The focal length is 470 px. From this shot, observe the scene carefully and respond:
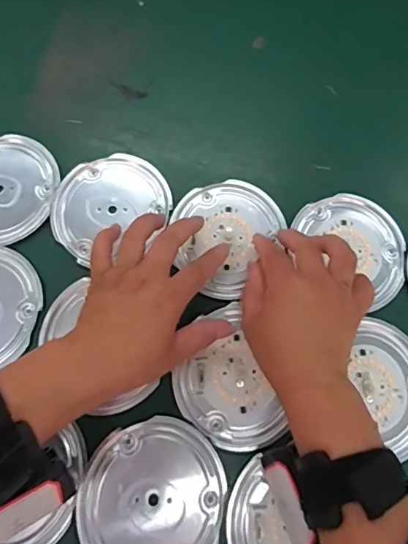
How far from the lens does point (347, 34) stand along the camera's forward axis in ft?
1.679

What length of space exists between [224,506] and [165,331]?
14.6 centimetres

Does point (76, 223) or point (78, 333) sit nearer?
point (78, 333)

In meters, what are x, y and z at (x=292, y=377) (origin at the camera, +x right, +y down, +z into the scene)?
(0.058, 0.063, 0.335)

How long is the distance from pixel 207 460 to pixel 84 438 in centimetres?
9.6

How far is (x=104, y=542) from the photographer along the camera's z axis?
397 mm

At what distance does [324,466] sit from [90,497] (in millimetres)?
186

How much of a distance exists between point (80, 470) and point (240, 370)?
0.139 m

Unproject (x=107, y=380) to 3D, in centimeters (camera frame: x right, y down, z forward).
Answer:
(-6.1, 6.2, 32.7)

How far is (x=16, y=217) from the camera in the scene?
0.429 m

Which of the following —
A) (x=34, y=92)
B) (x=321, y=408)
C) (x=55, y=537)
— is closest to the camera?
(x=321, y=408)

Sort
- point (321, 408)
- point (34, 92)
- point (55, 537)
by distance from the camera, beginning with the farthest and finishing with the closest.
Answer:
point (34, 92)
point (55, 537)
point (321, 408)

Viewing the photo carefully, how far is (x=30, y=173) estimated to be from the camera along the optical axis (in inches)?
17.13

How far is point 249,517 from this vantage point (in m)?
0.403

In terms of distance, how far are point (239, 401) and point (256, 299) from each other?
0.303 ft

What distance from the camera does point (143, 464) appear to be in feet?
1.333

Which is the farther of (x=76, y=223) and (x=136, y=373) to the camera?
(x=76, y=223)

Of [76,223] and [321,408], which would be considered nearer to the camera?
[321,408]

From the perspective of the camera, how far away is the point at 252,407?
413mm

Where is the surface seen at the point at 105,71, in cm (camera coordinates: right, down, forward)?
(-10.4, -21.1, 46.2)

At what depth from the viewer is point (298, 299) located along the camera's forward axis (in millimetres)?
344

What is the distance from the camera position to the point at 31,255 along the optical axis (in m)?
0.426

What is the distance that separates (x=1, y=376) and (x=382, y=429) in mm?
289
